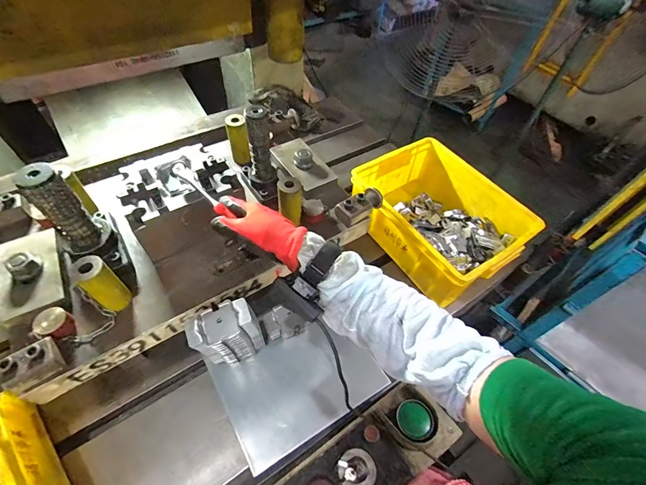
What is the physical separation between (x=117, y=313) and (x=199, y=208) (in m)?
0.199

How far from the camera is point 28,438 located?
0.463 metres

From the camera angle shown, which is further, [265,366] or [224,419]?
[265,366]

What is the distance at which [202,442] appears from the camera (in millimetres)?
512

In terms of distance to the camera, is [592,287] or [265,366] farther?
[592,287]

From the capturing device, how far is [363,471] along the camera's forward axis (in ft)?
1.936

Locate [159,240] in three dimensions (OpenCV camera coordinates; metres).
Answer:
(-0.262, -0.003, 0.516)

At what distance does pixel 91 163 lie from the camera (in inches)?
31.36

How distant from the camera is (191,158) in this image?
0.536 m

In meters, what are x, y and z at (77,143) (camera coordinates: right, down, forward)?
(-0.794, -0.320, 1.040)

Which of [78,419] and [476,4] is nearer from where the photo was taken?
[78,419]

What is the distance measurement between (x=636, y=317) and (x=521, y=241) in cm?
77.8

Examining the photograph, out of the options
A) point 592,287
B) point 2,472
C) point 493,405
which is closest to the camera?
point 493,405

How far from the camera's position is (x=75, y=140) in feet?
3.410

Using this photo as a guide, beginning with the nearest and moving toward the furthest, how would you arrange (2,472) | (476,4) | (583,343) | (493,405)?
(493,405), (2,472), (583,343), (476,4)

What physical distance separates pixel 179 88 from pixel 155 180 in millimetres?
838

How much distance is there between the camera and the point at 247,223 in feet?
1.335

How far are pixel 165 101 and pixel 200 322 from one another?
3.275 feet

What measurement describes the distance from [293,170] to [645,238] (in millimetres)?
1258

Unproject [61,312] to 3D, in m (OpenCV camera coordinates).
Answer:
(-0.372, 0.100, 0.457)

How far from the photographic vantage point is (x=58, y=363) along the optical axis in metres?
0.421

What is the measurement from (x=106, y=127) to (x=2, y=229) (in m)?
0.647

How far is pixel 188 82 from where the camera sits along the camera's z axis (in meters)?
1.211
